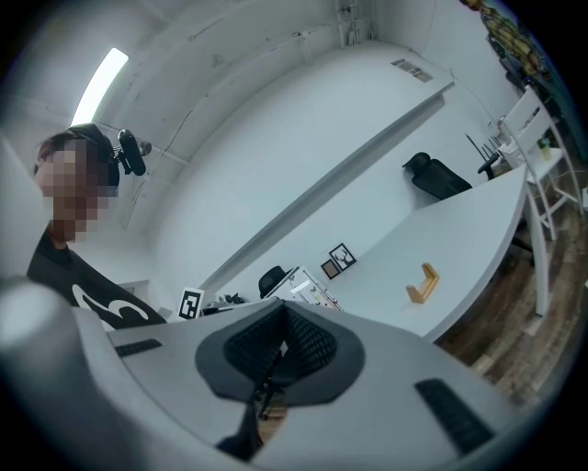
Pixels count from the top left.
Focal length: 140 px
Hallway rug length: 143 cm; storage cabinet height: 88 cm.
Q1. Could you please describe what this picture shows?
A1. A tilted fisheye view from a gripper shows a white-walled room with a white table holding a small wooden-looking object, a person in a black shirt at the left, and chairs at the right.

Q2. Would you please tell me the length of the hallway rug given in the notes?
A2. 143 cm

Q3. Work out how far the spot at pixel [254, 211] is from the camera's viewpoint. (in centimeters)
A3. 122.8

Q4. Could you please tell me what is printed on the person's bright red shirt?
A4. The shirt is black, with a white design.

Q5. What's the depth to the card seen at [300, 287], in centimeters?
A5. 21.3

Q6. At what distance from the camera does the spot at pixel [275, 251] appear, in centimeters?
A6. 130.5

